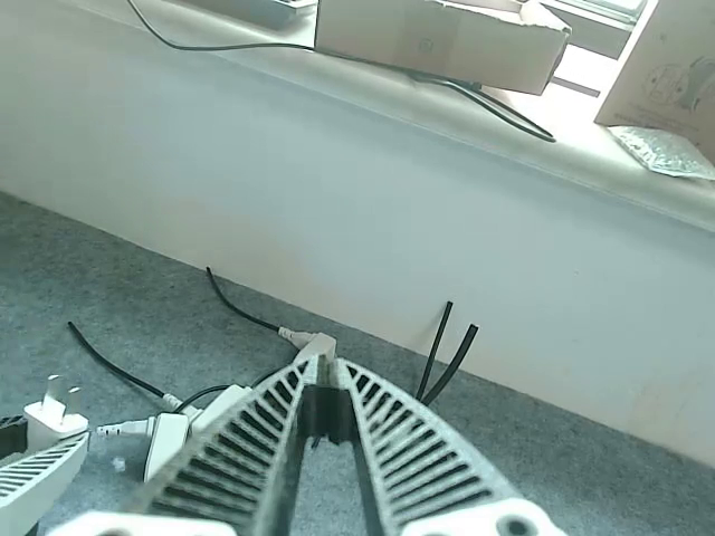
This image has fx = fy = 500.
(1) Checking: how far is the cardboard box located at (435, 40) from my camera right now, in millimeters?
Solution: 374 mm
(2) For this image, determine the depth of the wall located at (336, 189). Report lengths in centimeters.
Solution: 46.2 cm
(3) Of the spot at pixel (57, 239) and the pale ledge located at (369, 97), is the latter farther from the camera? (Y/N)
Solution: N
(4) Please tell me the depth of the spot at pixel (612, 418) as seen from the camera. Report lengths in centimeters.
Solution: 51.4 cm
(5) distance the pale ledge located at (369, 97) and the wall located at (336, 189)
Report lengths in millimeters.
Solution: 101 mm
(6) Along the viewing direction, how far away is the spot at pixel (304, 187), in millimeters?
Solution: 470 mm
